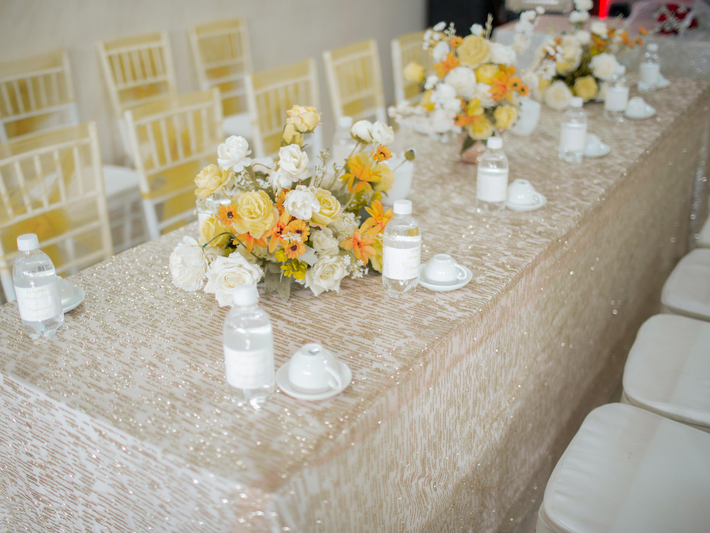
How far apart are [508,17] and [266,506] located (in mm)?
5013

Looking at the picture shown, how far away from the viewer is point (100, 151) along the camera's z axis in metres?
2.04

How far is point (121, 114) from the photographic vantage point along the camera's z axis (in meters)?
2.94

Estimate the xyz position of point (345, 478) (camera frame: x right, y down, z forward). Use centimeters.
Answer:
(-1, 29, 89)

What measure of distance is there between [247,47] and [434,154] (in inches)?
77.4

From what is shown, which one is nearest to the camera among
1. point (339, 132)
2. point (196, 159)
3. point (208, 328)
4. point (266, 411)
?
point (266, 411)

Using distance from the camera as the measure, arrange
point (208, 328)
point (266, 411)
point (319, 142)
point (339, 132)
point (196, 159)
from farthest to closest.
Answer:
point (319, 142), point (196, 159), point (339, 132), point (208, 328), point (266, 411)

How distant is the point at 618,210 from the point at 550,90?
83cm

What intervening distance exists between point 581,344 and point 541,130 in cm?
86

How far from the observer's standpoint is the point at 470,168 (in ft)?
6.15

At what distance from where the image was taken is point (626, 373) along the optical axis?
54.9 inches

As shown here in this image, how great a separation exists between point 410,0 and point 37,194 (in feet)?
12.9

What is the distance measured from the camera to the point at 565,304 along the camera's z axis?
152 centimetres

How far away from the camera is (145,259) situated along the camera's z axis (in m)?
1.39

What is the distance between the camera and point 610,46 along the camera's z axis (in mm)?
2446

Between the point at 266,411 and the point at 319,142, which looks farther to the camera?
the point at 319,142

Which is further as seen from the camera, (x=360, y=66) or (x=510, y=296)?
(x=360, y=66)

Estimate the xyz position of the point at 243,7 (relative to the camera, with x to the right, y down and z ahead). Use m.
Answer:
(-0.64, -1.49, 3.67)

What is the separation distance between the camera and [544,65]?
77.9 inches

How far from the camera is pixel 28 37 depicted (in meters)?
2.78

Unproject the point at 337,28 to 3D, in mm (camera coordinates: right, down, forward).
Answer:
(-116, -1616, 4331)

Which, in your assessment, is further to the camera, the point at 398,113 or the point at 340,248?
the point at 398,113

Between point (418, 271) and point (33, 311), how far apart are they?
0.65 meters
